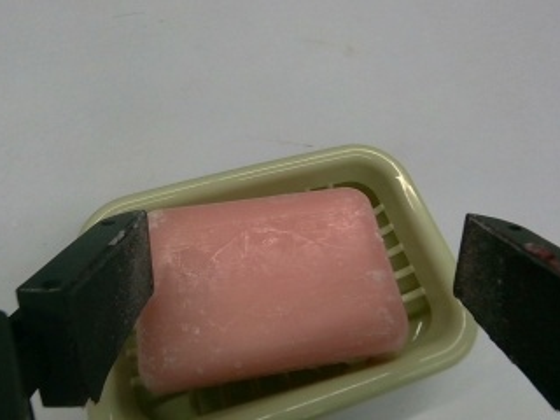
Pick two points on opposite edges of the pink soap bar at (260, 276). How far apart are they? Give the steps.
Physical span ≈ 5.1 cm
Opposite edges: (247, 200), (277, 372)
Span in the image = √((277 − 247)² + (372 − 200)²) = 175 px
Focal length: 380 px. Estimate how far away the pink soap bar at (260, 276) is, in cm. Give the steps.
Depth = focal length × physical span / span in the image = 380 × 5.1 / 175 = 11.1 cm
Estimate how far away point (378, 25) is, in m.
0.229
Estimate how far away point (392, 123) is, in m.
0.196
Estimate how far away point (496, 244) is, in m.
0.080
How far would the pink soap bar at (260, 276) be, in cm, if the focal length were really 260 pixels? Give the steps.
Depth = focal length × physical span / span in the image = 260 × 5.1 / 175 = 7.6 cm
